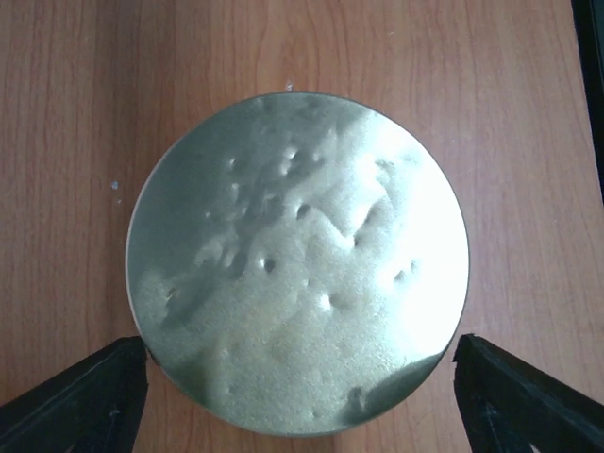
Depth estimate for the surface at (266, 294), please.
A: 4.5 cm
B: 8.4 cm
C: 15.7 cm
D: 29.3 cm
B

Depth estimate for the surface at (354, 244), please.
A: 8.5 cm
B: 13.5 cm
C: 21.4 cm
A

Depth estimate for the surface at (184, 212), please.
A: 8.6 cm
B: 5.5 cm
A

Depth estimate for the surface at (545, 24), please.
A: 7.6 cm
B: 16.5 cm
B

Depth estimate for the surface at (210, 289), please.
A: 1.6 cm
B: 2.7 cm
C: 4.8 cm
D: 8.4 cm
D

